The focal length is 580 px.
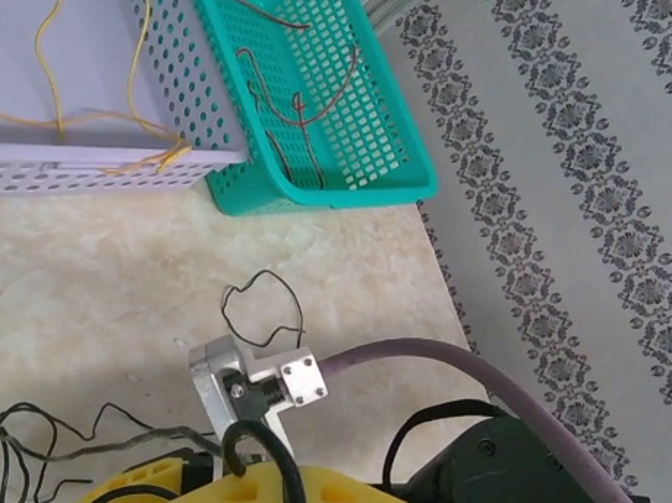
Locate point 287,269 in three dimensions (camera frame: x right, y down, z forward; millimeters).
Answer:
(-48, 18, 565)

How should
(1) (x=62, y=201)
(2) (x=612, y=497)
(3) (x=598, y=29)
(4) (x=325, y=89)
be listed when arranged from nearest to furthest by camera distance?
(2) (x=612, y=497) → (1) (x=62, y=201) → (4) (x=325, y=89) → (3) (x=598, y=29)

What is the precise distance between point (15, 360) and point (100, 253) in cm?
10.5

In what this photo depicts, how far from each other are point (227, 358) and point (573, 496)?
5.58 inches

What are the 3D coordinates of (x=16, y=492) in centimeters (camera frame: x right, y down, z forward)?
(-18.7, 14.1, 31.3)

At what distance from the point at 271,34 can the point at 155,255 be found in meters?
0.369

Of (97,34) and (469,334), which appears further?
(469,334)

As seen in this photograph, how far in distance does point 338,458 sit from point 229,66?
0.348 metres

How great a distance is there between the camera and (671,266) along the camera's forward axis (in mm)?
694

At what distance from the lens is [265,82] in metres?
0.654

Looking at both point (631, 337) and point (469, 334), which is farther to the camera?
point (469, 334)

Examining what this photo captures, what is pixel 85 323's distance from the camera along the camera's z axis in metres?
0.387

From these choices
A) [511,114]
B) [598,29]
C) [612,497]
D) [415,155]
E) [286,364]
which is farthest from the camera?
[511,114]

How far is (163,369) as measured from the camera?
418 millimetres

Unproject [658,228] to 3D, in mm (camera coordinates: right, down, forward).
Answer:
(373, -25, 703)

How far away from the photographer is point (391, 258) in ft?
2.333

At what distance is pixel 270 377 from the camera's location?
23.8 centimetres

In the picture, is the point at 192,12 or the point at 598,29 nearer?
the point at 192,12

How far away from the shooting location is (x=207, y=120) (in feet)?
1.576

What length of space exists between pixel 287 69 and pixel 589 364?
0.525 metres

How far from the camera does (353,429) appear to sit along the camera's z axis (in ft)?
1.780

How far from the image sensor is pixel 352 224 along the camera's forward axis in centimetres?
68.1
